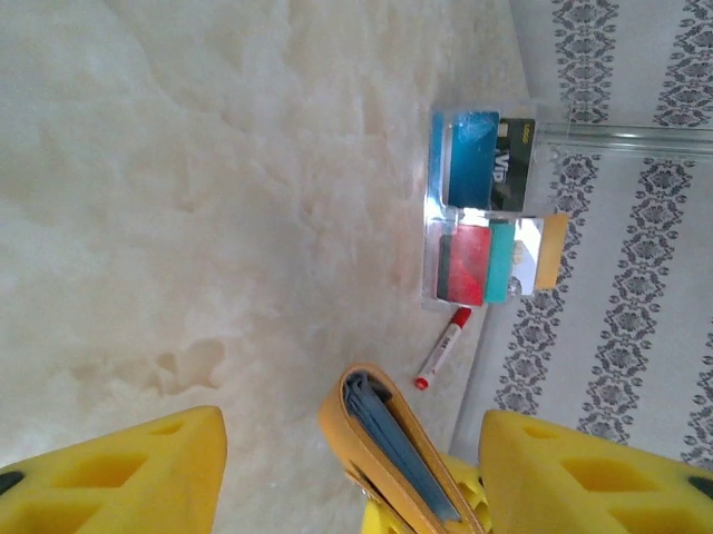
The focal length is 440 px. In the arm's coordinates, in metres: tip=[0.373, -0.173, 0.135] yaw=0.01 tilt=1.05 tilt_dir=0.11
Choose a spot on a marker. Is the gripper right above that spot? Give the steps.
Marker: at (439, 353)
Going straight down, the gripper lands at: (54, 305)
Offset right in the image: about 0.371 m
Offset up in the image: about -0.209 m
Image right, in the arm's axes = (cos(yaw), sin(yaw)) = (cos(0.01), sin(0.01)) = (1.000, 0.010)
Image up, in the arm's axes = (-sin(yaw), cos(yaw)) = (-0.010, 1.000)
Move = offset right * image right + offset up * image up = 0.371 * (1.000, 0.010) + (-0.209) * (-0.010, 1.000) = (0.373, -0.205) m
Target = tip + move = (0.373, -0.173) + (0.373, -0.205) = (0.746, -0.378) m
Distance to move = sqrt(0.373^2 + (-0.205)^2) = 0.426 m
Lined up (within 0.02 m)? 0.426 >= 0.02, so no
